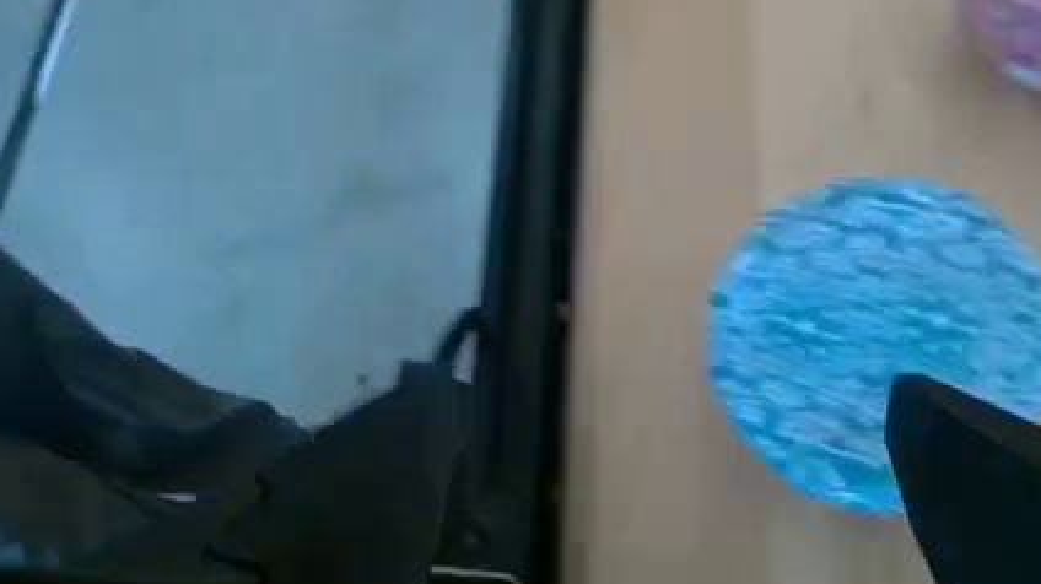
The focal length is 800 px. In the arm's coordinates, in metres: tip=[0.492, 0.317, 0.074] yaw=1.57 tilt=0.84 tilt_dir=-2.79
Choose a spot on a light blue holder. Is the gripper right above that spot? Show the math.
Light blue holder: at (885, 339)
Spot straight below the gripper: (783, 495)
Gap right in the picture ≈ 0.027 m
Gap up in the picture ≈ 0.020 m
Picture right, in the arm's axes = (cos(yaw), sin(yaw)) = (cos(1.57), sin(1.57)) = (0.001, 1.000)
Picture up, in the arm's axes = (-sin(yaw), cos(yaw)) = (-1.000, 0.001)
Move = gap right × picture right + gap up × picture up = 0.027 × (0.001, 1.000) + 0.020 × (-1.000, 0.001) = (-0.020, 0.027) m
Goal = tip + move = (0.492, 0.317) + (-0.020, 0.027) = (0.472, 0.344) m
Length of the move = √((-0.020)² + 0.027²) = 0.034 m
Lined up (within 0.02 m)? 0.034 ≥ 0.02, so no
